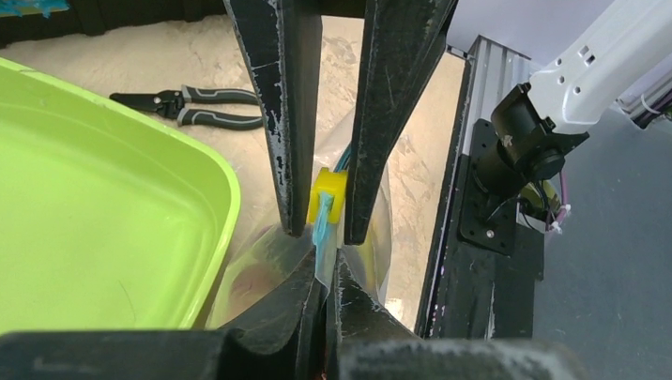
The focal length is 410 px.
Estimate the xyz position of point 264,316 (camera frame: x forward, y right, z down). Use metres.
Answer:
(0.084, -0.015, 0.026)

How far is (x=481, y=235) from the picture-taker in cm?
47.2

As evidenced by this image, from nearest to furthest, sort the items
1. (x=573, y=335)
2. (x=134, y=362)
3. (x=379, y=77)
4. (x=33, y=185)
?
(x=134, y=362) < (x=379, y=77) < (x=33, y=185) < (x=573, y=335)

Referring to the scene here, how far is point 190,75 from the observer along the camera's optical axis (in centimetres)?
50.6

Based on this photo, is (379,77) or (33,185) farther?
(33,185)

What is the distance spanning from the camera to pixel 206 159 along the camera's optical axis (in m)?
0.37

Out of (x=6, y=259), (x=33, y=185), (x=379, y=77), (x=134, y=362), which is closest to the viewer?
(x=134, y=362)

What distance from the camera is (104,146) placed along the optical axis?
40.6 cm

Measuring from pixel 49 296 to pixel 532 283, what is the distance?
1.583ft

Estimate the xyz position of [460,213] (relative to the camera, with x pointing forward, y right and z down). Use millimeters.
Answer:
(483, 150, 28)

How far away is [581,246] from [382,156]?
50.7 centimetres

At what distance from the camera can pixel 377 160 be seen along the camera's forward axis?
0.10 meters

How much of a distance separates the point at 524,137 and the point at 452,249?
0.479 feet

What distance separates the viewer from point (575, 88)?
1.162 ft

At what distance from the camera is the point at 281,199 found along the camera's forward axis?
0.11 metres

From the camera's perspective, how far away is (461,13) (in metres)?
0.66

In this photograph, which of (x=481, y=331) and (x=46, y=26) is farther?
(x=46, y=26)

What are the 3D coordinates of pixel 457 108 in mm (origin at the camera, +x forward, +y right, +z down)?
(590, 180, -120)

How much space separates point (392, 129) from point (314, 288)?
44 millimetres

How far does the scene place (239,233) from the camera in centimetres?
41.8

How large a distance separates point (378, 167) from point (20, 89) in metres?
0.42

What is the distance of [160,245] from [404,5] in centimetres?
36.8

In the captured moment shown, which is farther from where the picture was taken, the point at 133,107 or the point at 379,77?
the point at 133,107
